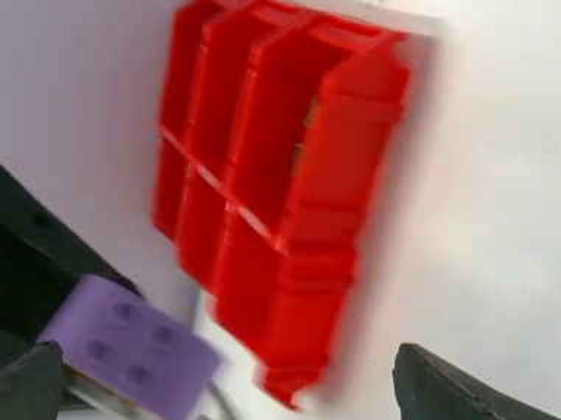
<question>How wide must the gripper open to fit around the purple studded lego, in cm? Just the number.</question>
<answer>3.3</answer>
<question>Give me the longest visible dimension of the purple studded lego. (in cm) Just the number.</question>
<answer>6.2</answer>
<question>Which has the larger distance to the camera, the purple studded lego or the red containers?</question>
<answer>red containers</answer>
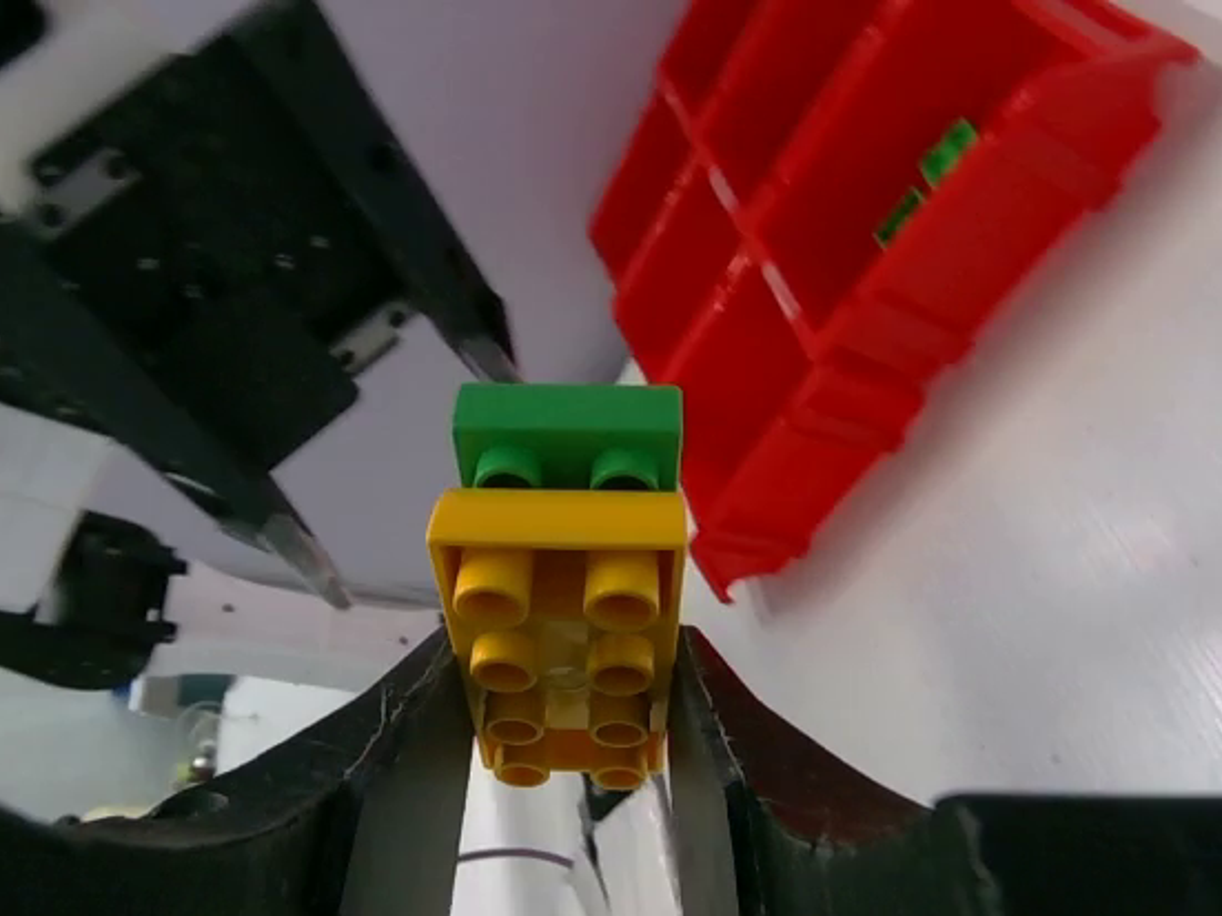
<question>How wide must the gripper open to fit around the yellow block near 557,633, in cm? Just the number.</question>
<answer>3.1</answer>
